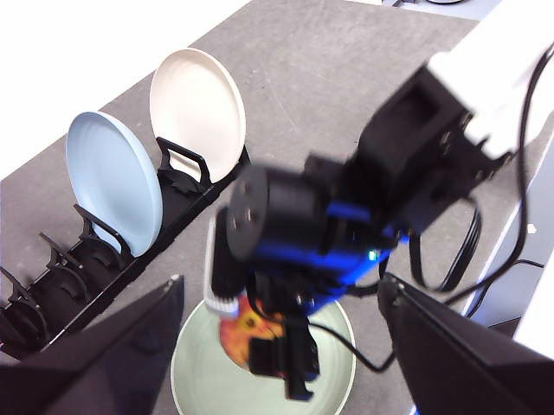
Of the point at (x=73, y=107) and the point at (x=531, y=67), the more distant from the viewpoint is the point at (x=73, y=107).
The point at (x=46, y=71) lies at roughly 29.3 inches from the camera.
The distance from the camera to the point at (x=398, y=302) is 4.5 inches.
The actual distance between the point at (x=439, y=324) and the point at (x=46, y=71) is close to 33.8 inches.
